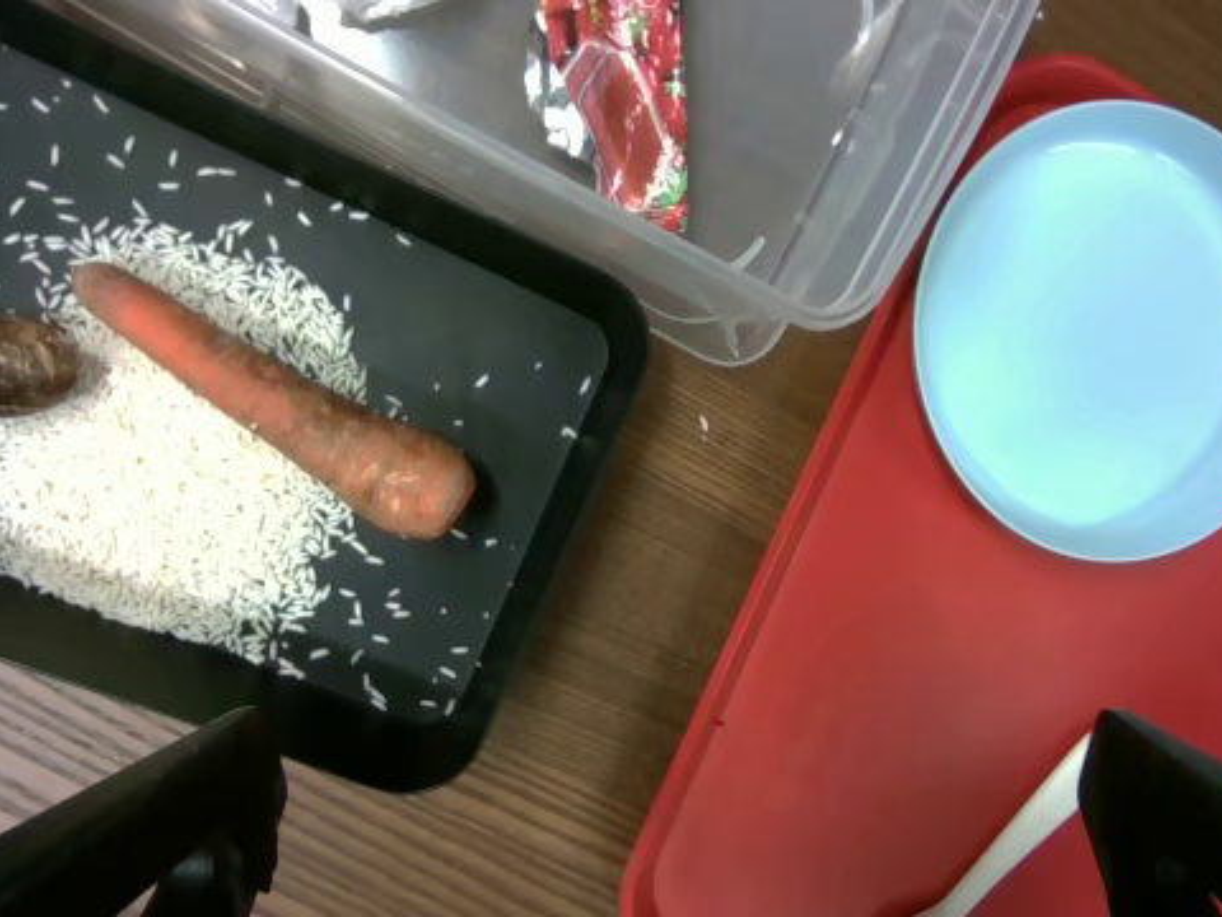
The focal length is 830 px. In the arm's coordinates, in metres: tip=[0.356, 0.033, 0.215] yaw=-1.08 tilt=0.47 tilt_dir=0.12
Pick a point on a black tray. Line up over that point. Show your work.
Black tray: pixel (400, 750)
Going straight down, the gripper lands at: (581, 535)
Offset right in the image ≈ -0.065 m
Offset up in the image ≈ -0.074 m
Image right, in the arm's axes = (cos(yaw), sin(yaw)) = (cos(-1.08), sin(-1.08)) = (0.471, -0.882)
Image up, in the arm's axes = (-sin(yaw), cos(yaw)) = (0.882, 0.471)
Move = offset right × image right + offset up × image up = -0.065 × (0.471, -0.882) + (-0.074) × (0.882, 0.471) = (-0.096, 0.022) m
Goal = tip + move = (0.356, 0.033) + (-0.096, 0.022) = (0.260, 0.055) m
Length of the move = √((-0.096)² + 0.022²) = 0.098 m
Already lined up (within 0.02 m)? 0.098 ≥ 0.02, so no
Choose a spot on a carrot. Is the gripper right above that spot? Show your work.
Carrot: pixel (400, 475)
Going straight down, the gripper lands at: (581, 535)
Offset right in the image ≈ -0.060 m
Offset up in the image ≈ 0.025 m
Image right, in the arm's axes = (cos(yaw), sin(yaw)) = (cos(-1.08), sin(-1.08)) = (0.471, -0.882)
Image up, in the arm's axes = (-sin(yaw), cos(yaw)) = (0.882, 0.471)
Move = offset right × image right + offset up × image up = -0.060 × (0.471, -0.882) + 0.025 × (0.882, 0.471) = (-0.006, 0.065) m
Goal = tip + move = (0.356, 0.033) + (-0.006, 0.065) = (0.350, 0.098) m
Length of the move = √((-0.006)² + 0.065²) = 0.065 m
Lined up (within 0.02 m)? 0.065 ≥ 0.02, so no
